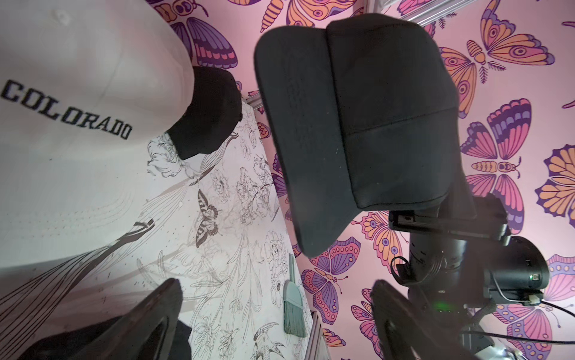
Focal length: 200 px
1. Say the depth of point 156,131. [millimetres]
Measured from the camera, point 156,131 is 220 mm away.
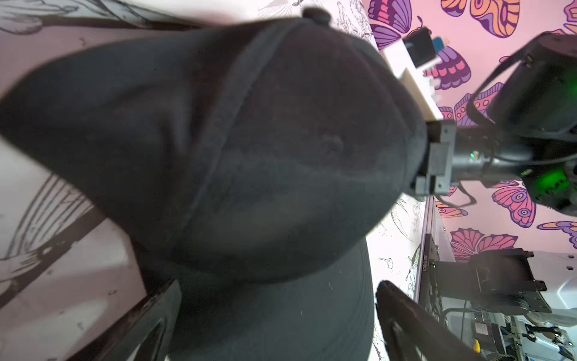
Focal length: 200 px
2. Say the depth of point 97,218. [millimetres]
Measured from the camera, point 97,218 is 93 mm away.
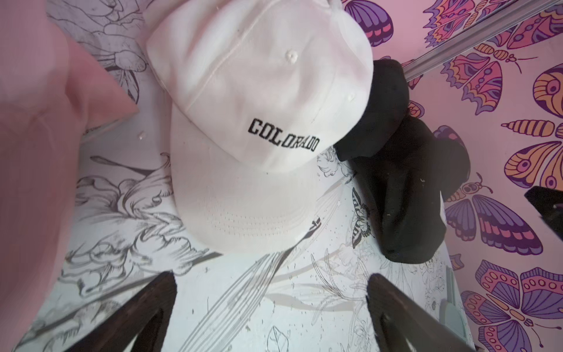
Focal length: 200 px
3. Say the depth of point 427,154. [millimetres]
Measured from the camera, point 427,154 is 335 mm away.
